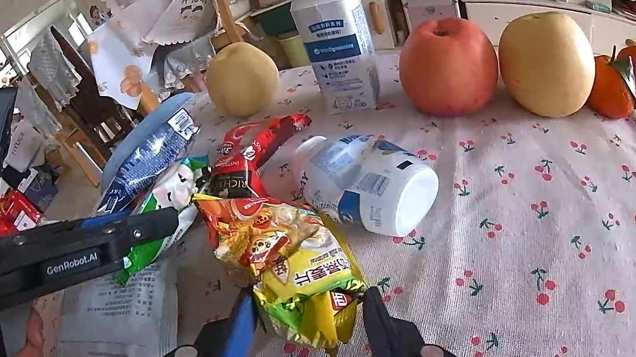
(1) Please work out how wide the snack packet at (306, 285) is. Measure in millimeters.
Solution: 35
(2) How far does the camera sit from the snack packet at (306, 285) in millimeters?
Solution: 103
